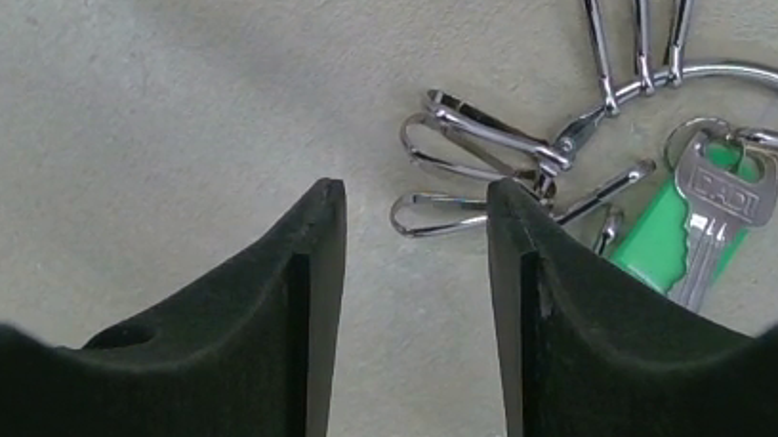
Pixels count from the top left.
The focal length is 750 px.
Measured along the approach axis, the fingertips are short of the silver key at (727, 203) by 0.5 in.
Laterally, the silver key at (727, 203) lies away from the gripper tips by 2.9 in to the right.
The horizontal offset in the image from the tool tip to the green tag is 2.1 in to the right.
